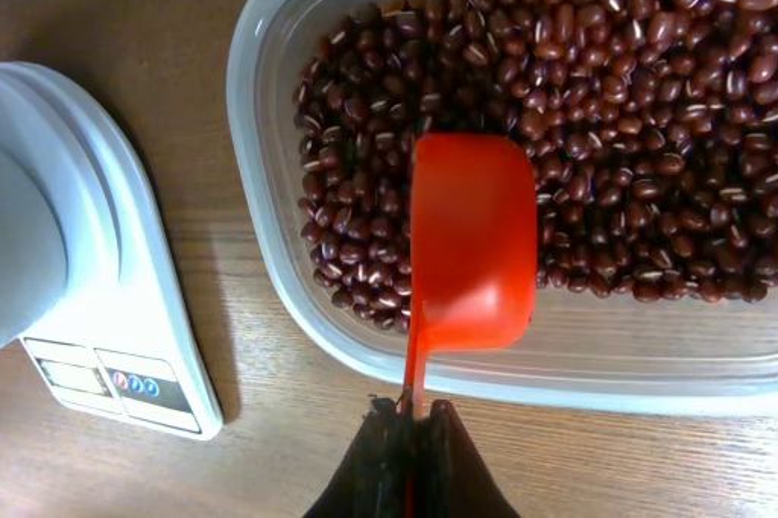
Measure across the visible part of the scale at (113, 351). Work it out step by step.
Real span ≈ 22.1 cm
Edges: (7, 63), (148, 427)
Span in the image = √((148 - 7)² + (427 - 63)²) = 390 px
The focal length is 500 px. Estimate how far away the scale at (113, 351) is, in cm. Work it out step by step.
Depth = focal length × real span / span in the image = 500 × 22.1 / 390 = 28.3 cm
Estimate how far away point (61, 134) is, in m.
0.229
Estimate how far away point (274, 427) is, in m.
0.288
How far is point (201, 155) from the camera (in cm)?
24.4
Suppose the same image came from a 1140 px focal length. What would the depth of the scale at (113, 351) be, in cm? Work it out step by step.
Depth = focal length × real span / span in the image = 1140 × 22.1 / 390 = 64.6 cm
